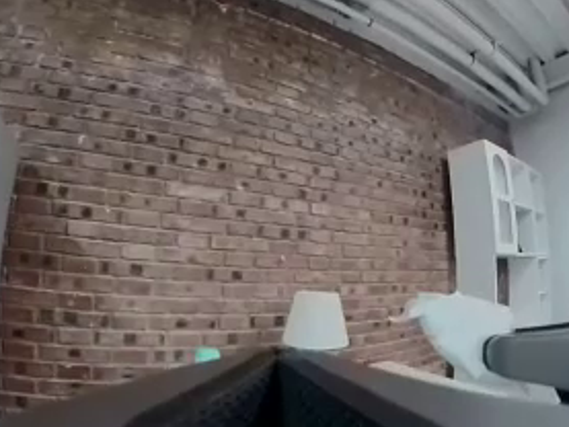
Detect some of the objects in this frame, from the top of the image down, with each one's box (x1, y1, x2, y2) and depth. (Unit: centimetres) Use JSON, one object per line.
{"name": "white shelf cabinet", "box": [448, 142, 551, 326], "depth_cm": 152.2}
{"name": "white lamp", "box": [281, 292, 349, 351], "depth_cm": 89.6}

